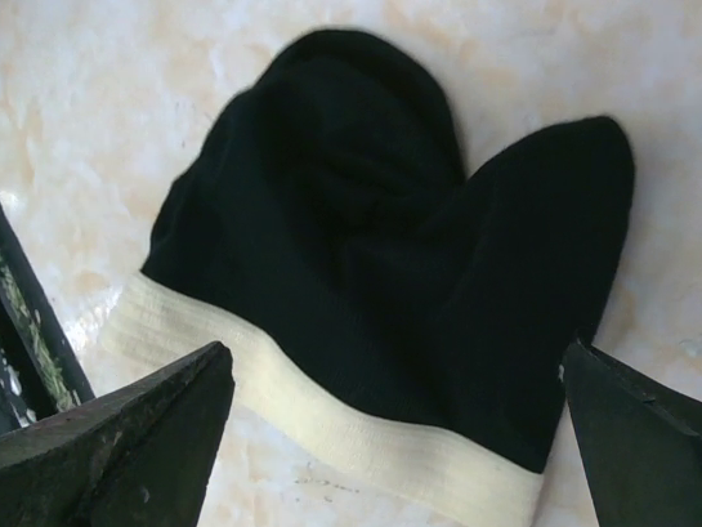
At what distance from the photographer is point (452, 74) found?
0.244 meters

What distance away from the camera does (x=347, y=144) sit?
22.8 centimetres

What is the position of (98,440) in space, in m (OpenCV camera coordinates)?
(-0.038, 0.027, 0.088)

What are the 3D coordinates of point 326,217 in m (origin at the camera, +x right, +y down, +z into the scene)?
(-0.009, -0.018, 0.218)

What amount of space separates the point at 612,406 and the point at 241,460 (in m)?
0.212

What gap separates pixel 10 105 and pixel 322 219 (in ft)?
0.769

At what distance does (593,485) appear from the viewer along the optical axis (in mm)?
121

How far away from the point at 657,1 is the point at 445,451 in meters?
0.206

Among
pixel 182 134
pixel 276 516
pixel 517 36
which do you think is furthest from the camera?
pixel 182 134

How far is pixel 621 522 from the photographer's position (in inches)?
4.11

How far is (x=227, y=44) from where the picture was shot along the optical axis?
0.290 metres

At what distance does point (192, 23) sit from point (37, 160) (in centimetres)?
12.0

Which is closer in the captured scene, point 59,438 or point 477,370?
point 59,438

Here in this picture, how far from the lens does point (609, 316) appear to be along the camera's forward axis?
216 millimetres

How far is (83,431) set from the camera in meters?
0.090

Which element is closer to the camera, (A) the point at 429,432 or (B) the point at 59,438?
(B) the point at 59,438

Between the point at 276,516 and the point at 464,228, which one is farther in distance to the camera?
the point at 276,516

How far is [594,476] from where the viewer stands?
120mm

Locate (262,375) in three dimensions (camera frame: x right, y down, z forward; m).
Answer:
(-0.038, 0.049, 0.248)

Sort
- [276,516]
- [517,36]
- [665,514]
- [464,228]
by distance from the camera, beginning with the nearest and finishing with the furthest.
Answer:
[665,514]
[464,228]
[517,36]
[276,516]

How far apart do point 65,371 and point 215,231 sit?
15.9 centimetres

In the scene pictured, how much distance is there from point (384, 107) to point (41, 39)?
22.5 centimetres

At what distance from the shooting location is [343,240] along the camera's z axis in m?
0.214
